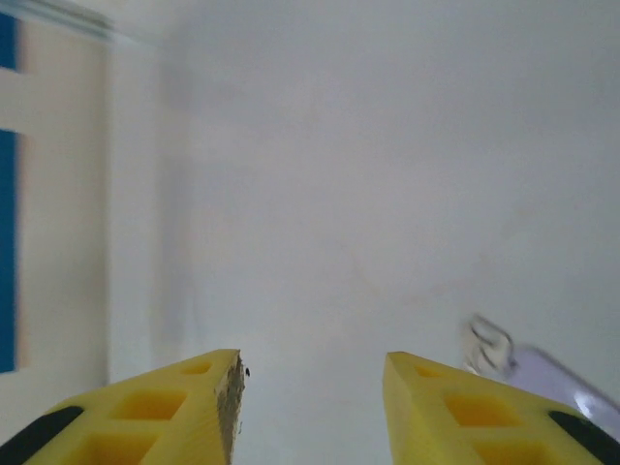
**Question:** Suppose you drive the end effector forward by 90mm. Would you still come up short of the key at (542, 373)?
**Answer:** No

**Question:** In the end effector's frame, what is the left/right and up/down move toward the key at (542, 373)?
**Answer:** Right by 103mm, then down by 59mm

